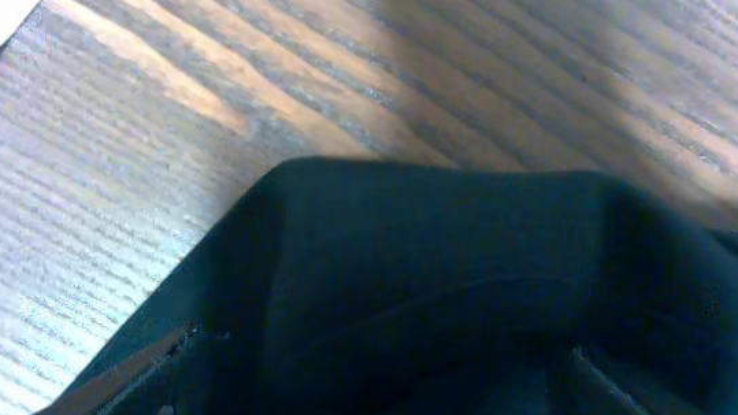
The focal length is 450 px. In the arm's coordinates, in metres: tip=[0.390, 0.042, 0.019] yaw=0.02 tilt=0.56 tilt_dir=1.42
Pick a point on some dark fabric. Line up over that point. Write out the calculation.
Dark fabric: pixel (395, 282)
Spot straight below the gripper: (361, 332)
Offset right in the picture ≈ 0.008 m
Offset up in the picture ≈ 0.013 m
Picture right, in the arm's axes = (cos(yaw), sin(yaw)) = (cos(0.02), sin(0.02)) = (1.000, 0.020)
Picture up, in the arm's axes = (-sin(yaw), cos(yaw)) = (-0.020, 1.000)
Move = offset right × picture right + offset up × picture up = 0.008 × (1.000, 0.020) + 0.013 × (-0.020, 1.000) = (0.008, 0.013) m
Target = tip + move = (0.390, 0.042) + (0.008, 0.013) = (0.398, 0.055) m
Length of the move = √(0.008² + 0.013²) = 0.015 m
Lined up to begin with (within 0.02 m)? 0.015 < 0.02, so yes
